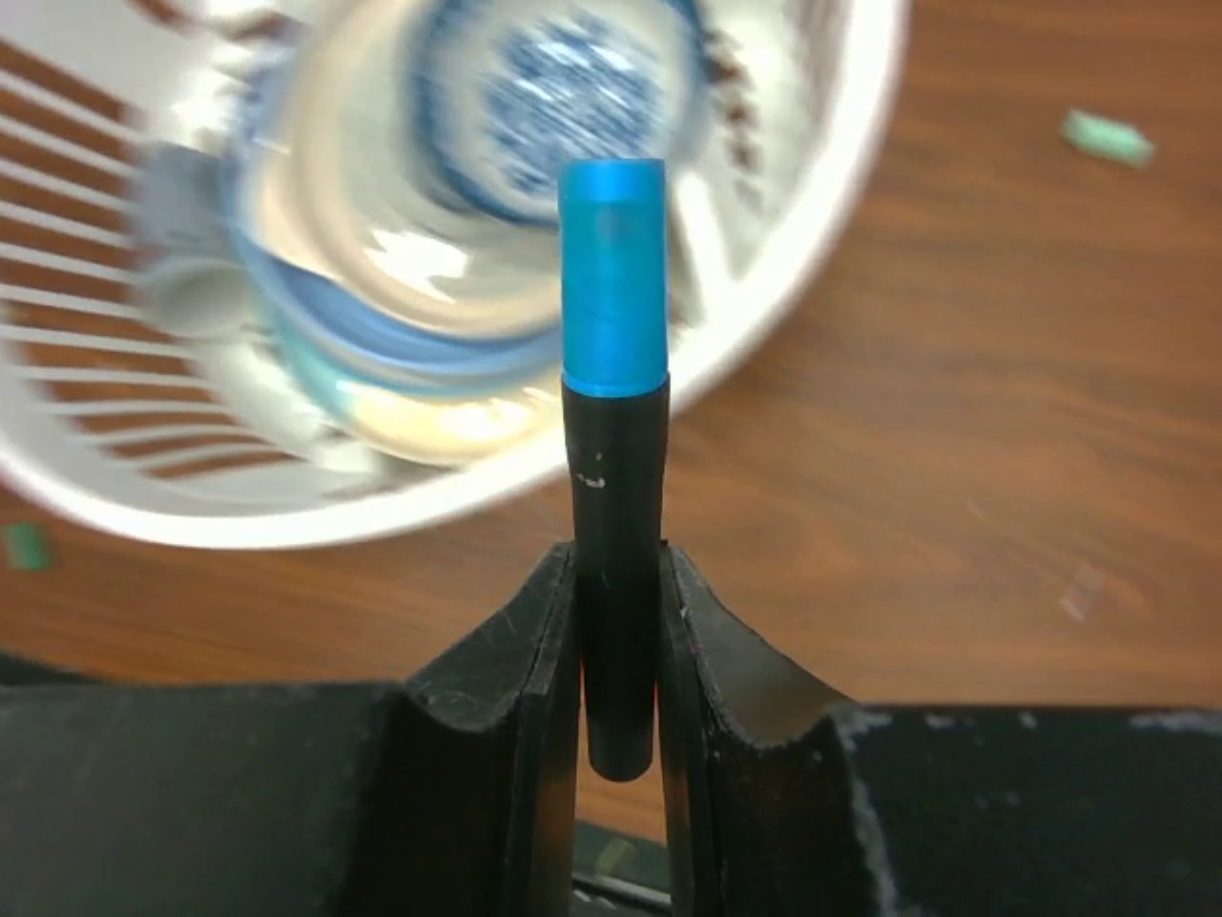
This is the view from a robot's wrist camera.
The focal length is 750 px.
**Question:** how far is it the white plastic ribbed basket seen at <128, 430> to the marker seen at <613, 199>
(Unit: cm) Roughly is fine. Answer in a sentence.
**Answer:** A string stretched from the white plastic ribbed basket seen at <128, 430> to the marker seen at <613, 199> would measure 34 centimetres.

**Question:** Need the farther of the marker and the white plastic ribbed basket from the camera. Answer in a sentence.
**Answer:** Measured from the camera, the farther of the marker and the white plastic ribbed basket is the white plastic ribbed basket.

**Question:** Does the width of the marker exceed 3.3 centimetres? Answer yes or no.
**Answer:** No.

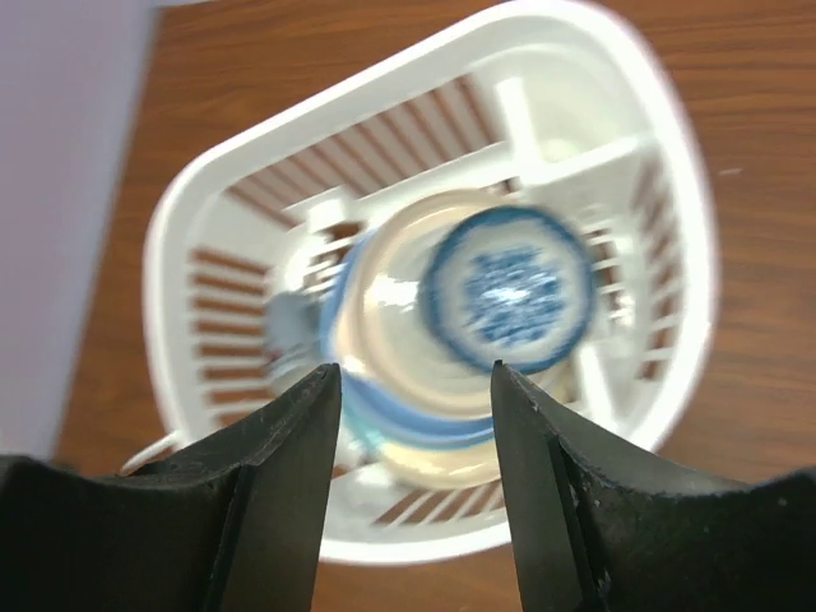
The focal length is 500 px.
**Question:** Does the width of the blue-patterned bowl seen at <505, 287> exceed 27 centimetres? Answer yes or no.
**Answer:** No.

